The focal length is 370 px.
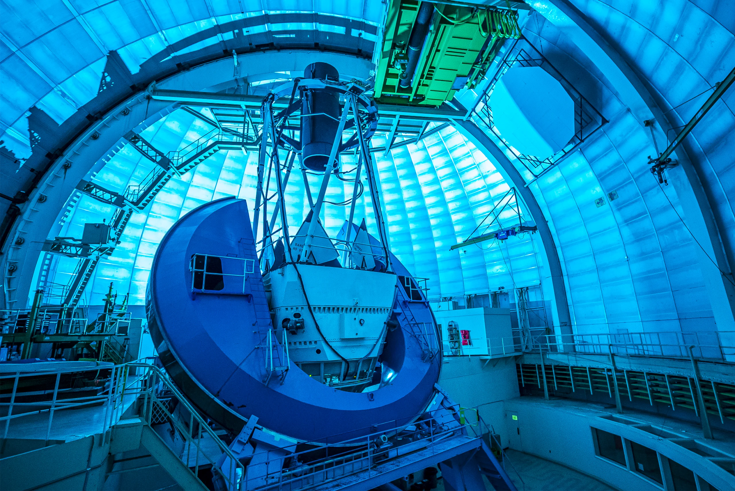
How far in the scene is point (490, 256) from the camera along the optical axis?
87.8 feet

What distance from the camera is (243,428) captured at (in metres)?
7.66

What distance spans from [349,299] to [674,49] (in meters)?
13.3

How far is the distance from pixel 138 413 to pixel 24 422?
5.80 ft

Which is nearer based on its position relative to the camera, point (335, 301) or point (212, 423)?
point (212, 423)

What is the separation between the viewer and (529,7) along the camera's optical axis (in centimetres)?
1409

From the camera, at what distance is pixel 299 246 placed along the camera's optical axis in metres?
11.0

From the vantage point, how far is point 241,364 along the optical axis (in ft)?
26.0

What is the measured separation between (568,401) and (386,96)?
17.6 metres

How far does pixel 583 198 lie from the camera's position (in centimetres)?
1914

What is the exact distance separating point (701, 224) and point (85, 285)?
26.3 m

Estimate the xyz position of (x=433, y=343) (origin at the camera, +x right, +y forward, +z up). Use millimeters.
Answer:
(2058, 11531, -3036)

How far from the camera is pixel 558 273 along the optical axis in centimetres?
2134

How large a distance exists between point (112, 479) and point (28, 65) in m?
13.5

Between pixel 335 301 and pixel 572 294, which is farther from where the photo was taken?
pixel 572 294

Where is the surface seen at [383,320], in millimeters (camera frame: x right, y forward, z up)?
(457, 10883, -2202)

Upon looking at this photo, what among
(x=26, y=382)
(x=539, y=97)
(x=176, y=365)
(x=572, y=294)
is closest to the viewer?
(x=176, y=365)

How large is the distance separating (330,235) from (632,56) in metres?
21.0

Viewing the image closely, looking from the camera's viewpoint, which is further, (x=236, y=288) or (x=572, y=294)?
(x=572, y=294)

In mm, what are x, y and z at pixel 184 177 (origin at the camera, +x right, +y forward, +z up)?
(-12260, 24984, 4536)

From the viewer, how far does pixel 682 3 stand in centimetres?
1099

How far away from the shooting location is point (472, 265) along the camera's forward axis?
27672 millimetres

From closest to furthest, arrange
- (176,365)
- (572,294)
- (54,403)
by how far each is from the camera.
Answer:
1. (54,403)
2. (176,365)
3. (572,294)
